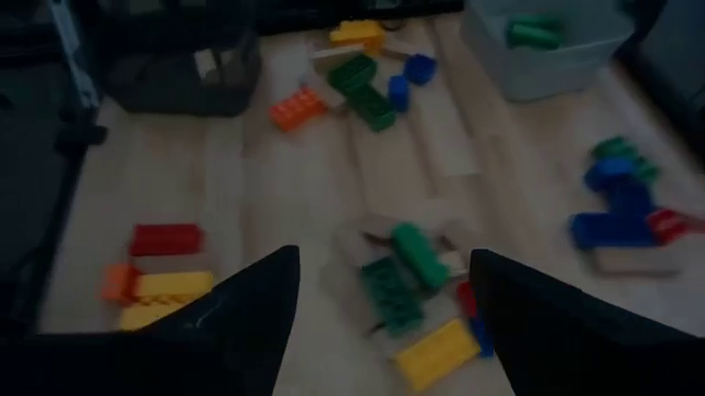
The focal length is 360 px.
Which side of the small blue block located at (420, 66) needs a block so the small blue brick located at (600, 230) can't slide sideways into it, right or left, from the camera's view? right
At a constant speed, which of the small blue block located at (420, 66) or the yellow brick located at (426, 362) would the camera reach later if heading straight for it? the small blue block
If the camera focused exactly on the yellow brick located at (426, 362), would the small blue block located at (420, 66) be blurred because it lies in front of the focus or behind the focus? behind the focus
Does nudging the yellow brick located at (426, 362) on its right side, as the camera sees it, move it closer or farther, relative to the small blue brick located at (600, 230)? farther
